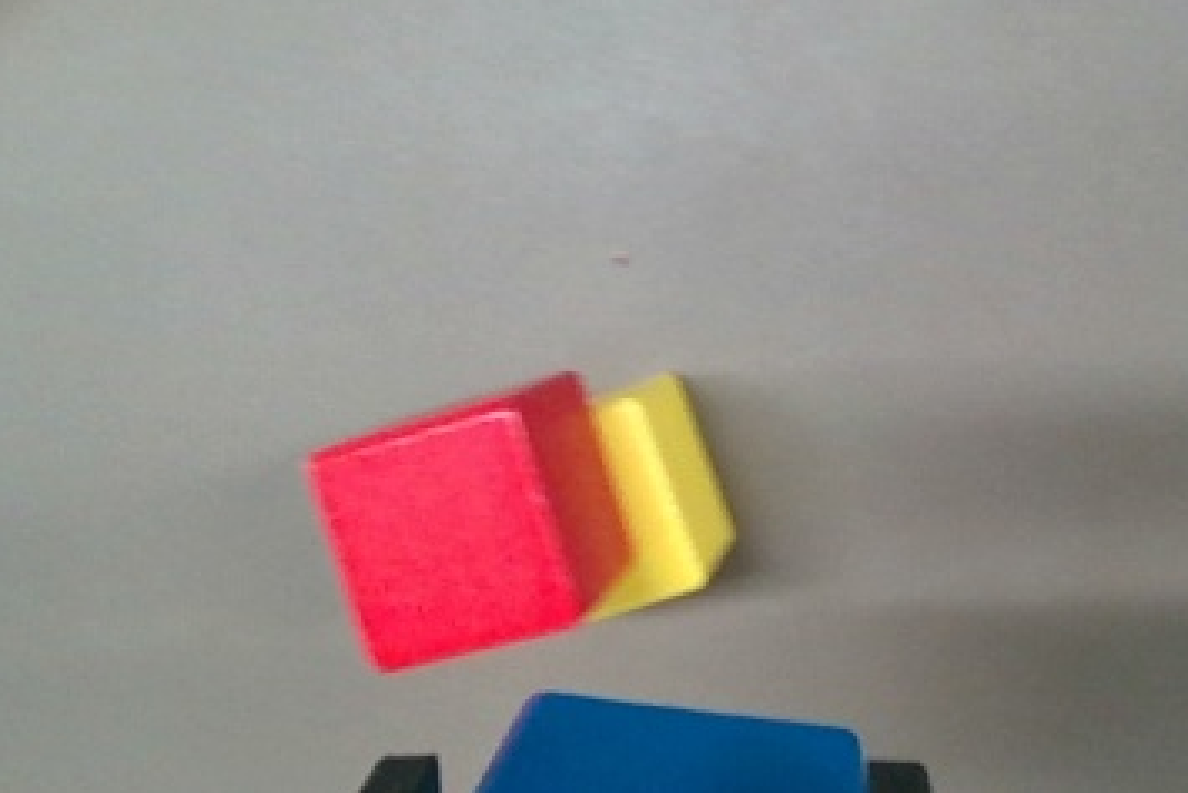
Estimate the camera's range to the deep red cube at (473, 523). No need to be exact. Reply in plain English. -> The range from the camera to the deep red cube at (473, 523) is 266 millimeters.
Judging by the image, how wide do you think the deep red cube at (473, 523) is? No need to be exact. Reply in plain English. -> In reality, the deep red cube at (473, 523) is 62 millimeters wide.
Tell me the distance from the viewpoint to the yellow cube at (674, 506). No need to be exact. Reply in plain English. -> Looking through the camera, the yellow cube at (674, 506) is about 313 millimeters away.
